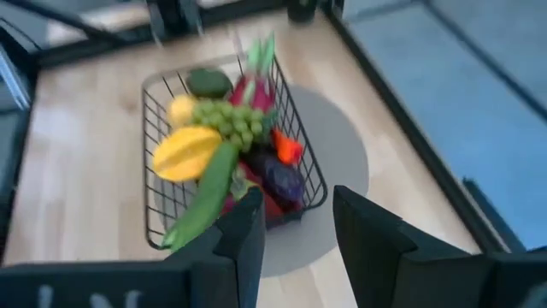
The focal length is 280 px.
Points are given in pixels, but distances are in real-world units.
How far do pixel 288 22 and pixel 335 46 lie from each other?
0.151 metres

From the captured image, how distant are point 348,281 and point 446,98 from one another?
1510 mm

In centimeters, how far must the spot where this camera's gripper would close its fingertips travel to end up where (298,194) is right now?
26.1

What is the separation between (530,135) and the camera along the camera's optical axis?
136.4cm

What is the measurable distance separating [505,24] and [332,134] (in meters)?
2.068

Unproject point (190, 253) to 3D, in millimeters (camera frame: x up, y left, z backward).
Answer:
(-21, 17, -59)

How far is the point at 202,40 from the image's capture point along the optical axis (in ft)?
2.287

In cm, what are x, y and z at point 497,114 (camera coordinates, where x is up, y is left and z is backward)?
(20.4, -120.4, -144.6)

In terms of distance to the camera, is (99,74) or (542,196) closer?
(99,74)

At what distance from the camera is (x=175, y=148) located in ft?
1.234

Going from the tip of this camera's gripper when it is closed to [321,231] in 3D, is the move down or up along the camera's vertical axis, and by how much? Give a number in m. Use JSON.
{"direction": "down", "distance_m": 0.105}

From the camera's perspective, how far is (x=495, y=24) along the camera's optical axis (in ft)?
5.902

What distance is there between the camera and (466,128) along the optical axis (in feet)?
4.641

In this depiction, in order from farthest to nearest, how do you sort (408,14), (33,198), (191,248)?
(408,14) → (33,198) → (191,248)

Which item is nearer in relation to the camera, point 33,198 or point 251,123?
point 251,123

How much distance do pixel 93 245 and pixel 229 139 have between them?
286mm

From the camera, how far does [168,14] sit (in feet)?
2.208

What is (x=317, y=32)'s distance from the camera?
0.690 metres

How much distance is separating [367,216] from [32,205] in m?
0.616

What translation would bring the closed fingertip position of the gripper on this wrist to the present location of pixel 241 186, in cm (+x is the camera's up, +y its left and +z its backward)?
(-2.4, 4.7, -23.5)

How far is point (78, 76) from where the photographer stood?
657mm

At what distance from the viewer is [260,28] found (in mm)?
713

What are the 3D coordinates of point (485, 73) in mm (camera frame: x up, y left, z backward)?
(467, -1259, -1602)

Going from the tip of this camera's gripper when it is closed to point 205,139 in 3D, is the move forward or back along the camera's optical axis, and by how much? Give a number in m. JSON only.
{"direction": "forward", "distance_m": 0.278}

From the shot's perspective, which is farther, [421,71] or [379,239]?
[421,71]

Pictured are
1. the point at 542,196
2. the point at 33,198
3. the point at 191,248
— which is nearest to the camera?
the point at 191,248

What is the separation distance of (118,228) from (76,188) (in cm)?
12.5
